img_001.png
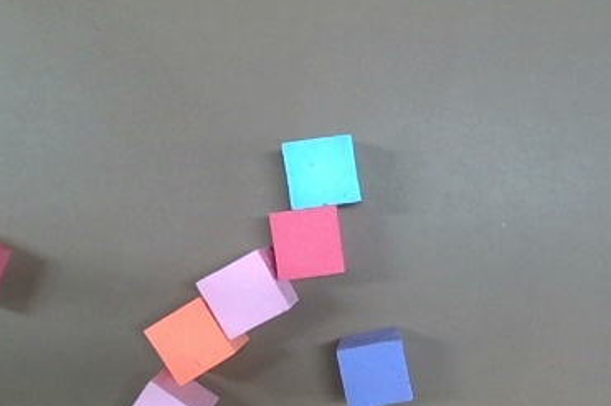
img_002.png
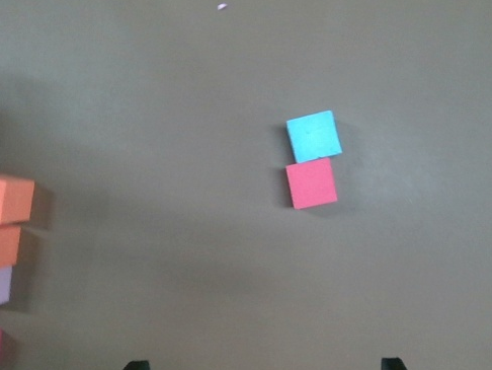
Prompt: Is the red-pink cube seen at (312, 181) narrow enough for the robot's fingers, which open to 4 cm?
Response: No.

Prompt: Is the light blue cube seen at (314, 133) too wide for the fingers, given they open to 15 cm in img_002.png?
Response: No.

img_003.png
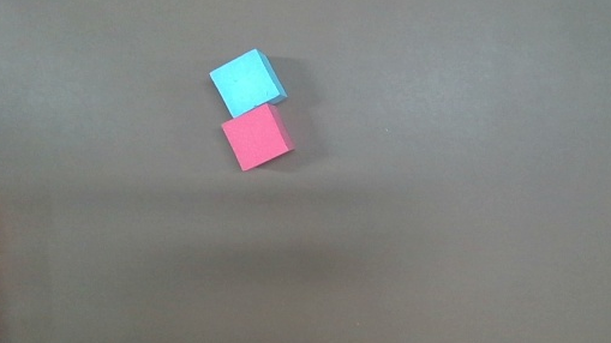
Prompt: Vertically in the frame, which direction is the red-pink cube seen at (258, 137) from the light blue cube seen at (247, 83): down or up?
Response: down

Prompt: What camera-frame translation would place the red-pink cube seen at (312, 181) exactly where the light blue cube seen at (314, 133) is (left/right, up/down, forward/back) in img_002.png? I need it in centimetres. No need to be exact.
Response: right by 0 / up by 6 / back by 1

